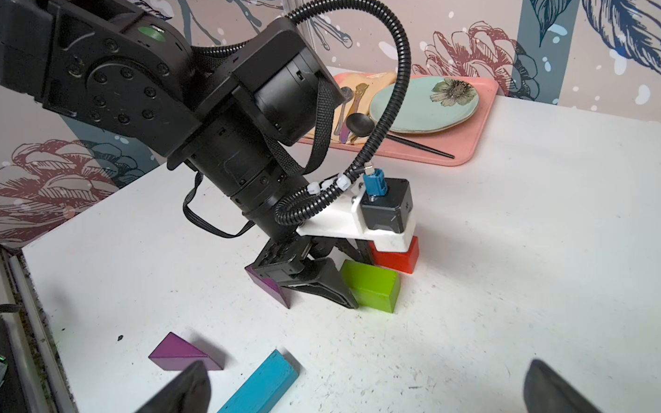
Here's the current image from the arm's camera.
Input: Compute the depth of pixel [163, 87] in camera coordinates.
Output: about 201 mm
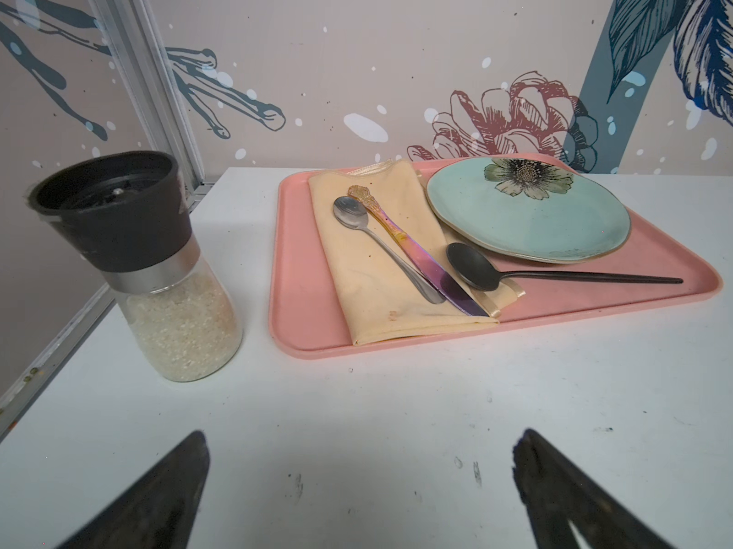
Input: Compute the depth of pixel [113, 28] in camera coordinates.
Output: about 331 mm
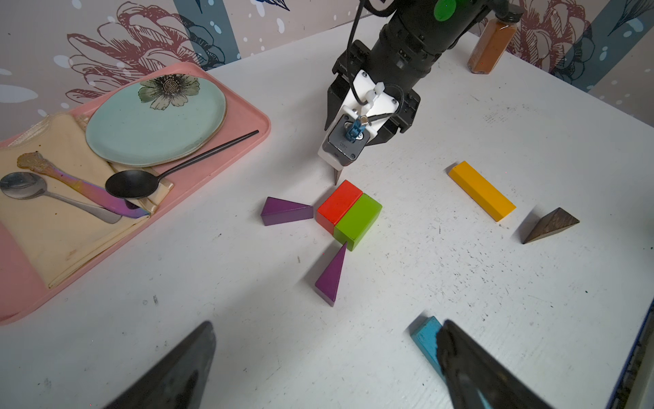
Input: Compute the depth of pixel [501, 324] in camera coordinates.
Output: about 251 mm
